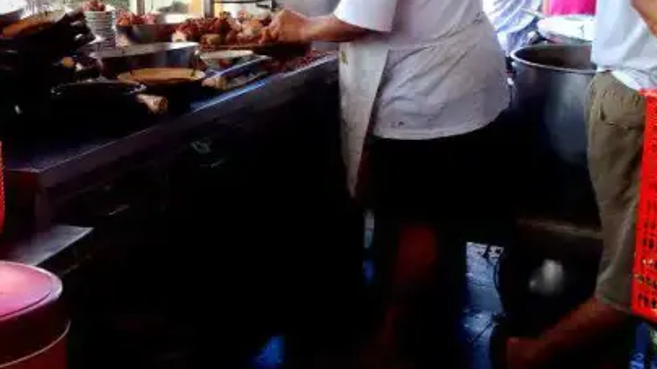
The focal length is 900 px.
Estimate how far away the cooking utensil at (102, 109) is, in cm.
243.2
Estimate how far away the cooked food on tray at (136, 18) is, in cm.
342.2
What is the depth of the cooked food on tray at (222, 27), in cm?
328.9
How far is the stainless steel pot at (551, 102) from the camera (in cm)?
288.9
